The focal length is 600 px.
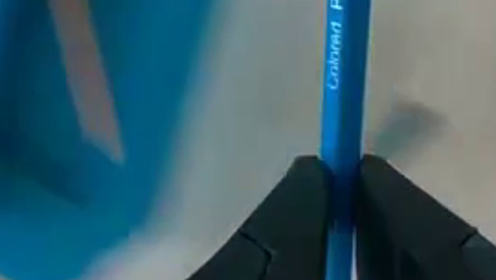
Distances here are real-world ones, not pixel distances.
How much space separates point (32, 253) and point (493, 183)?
0.728ft

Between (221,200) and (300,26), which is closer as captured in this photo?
(300,26)

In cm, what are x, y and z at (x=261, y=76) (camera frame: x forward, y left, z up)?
(28.0, -0.7, 3.0)

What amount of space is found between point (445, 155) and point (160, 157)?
140 mm

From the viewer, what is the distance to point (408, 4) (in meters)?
0.25

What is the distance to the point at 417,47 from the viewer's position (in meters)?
0.25

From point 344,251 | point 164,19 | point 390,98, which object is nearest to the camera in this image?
point 344,251

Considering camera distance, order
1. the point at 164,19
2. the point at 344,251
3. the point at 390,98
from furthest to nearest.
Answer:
the point at 164,19 > the point at 390,98 > the point at 344,251

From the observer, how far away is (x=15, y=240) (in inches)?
12.56

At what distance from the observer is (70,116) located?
32.9cm

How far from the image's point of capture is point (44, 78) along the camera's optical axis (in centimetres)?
33.3

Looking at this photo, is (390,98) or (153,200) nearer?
(390,98)

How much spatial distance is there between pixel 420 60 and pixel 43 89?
0.672 ft

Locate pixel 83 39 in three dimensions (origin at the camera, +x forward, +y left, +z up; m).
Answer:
(0.320, 0.087, 0.054)

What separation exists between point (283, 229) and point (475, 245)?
0.02 metres

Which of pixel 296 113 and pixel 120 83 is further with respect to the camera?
pixel 120 83

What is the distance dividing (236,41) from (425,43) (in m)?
0.09

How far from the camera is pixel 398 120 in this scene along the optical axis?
10.01 inches

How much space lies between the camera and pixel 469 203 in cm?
24.5

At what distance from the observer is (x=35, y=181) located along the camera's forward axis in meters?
0.35

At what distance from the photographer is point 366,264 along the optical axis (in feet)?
0.28

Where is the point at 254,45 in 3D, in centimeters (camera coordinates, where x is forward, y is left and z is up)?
(28.0, -0.3, 4.5)

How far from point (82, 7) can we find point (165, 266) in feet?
0.47
